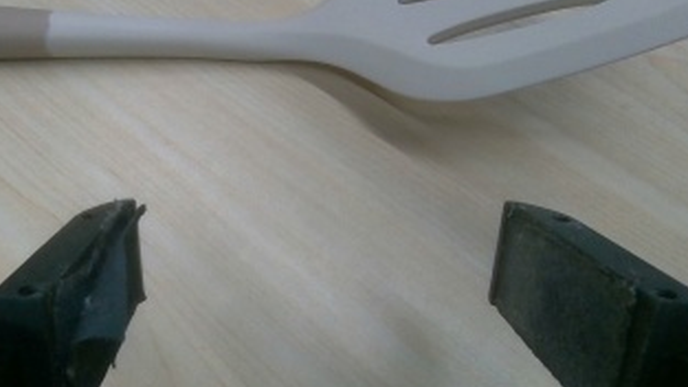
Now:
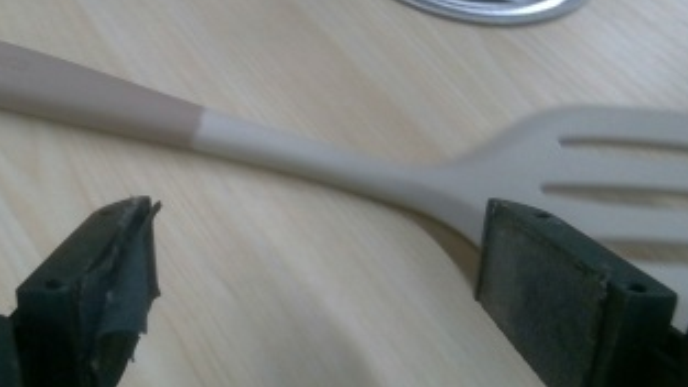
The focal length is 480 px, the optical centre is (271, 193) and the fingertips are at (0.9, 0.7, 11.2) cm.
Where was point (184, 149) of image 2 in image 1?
[42, 59]
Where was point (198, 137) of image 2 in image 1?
[53, 42]
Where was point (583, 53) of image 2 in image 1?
out of view
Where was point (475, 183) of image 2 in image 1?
[344, 18]
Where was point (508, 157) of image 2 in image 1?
out of view
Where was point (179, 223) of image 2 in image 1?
[58, 133]
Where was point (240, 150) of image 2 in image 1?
[99, 45]
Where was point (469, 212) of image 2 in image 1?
[349, 46]
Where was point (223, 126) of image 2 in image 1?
[74, 25]
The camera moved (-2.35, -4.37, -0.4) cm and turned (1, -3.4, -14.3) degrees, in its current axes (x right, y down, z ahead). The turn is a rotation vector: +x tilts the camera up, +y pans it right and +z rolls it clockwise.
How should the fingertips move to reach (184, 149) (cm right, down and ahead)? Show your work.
Match in image 1: (42, 59)
Lens distortion: small
With the camera's turn undone = (42, 59) rotated by (-1, 3.4, 14.3) degrees = (114, 24)
Shift in y = 24 - 149 = -125 px
Pixels from centre = 24 - 193 = -169 px
Depth = (focal length * move down - pixels from centre * move ahead) / shift = (480 * (-4.37) - (-169) * (-0.4)) / (-125) = (-2097.6 - 67.6) / (-125) = -2165.2 / (-125) = 17.3 cm
Right of the camera = (x - centre x) * depth / focal length = (184 - 271) * 17.3 / 480 = -3.1 cm
Down from the camera = (y - centre y) * depth / focal length = (149 - 193) * 17.3 / 480 = -1.6 cm
From the fingertips = (right, down, depth) - fingertips = (-3.1, -1.6, 17.3) - (0.9, 0.7, 11.2) = (-4.0, -2.3, 6.1) cm
Between the fingers? no
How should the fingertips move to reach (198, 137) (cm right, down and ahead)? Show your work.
Match in image 1: (53, 42)
Lens distortion: small
With the camera's turn undone = (53, 42) rotated by (-1, 3.4, 14.3) degrees = (129, 10)
Shift in y = 10 - 137 = -127 px
Pixels from centre = 10 - 193 = -183 px
Depth = (focal length * move down - pixels from centre * move ahead) / shift = (480 * (-4.37) - (-183) * (-0.4)) / (-127) = (-2097.6 - 73.2) / (-127) = -2170.8 / (-127) = 17.1 cm
Right of the camera = (x - centre x) * depth / focal length = (198 - 271) * 17.1 / 480 = -2.6 cm
Down from the camera = (y - centre y) * depth / focal length = (137 - 193) * 17.1 / 480 = -2.0 cm
From the fingertips = (right, down, depth) - fingertips = (-2.6, -2.0, 17.1) - (0.9, 0.7, 11.2) = (-3.5, -2.7, 5.9) cm
Between the fingers? no
